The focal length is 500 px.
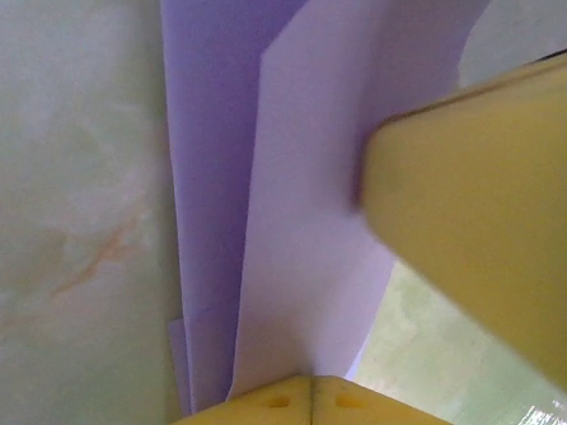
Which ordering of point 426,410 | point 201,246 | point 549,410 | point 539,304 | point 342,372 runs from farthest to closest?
point 549,410, point 426,410, point 342,372, point 201,246, point 539,304

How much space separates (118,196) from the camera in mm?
68

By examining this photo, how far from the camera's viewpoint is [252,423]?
0.236 feet

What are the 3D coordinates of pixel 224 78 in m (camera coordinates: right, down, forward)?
(-0.008, -0.019, 0.070)

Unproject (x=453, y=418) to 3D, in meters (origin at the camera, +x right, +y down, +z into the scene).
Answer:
(0.044, 0.053, 0.125)

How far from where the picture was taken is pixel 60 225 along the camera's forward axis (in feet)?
0.21

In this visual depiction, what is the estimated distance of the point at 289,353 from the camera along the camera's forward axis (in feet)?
0.28

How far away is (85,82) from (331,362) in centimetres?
6.3

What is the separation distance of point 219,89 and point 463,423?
109 millimetres

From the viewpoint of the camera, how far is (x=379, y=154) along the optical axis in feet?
0.23

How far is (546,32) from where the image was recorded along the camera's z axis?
115mm

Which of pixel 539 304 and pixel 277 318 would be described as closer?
pixel 539 304

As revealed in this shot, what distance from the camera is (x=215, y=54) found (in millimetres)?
69

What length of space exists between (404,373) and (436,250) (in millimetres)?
58

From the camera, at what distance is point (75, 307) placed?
0.223ft

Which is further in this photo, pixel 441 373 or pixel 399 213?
pixel 441 373

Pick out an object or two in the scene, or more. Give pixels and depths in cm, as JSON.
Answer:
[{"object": "paper", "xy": [319, 99], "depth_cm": 7.8}]

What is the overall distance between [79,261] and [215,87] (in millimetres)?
30
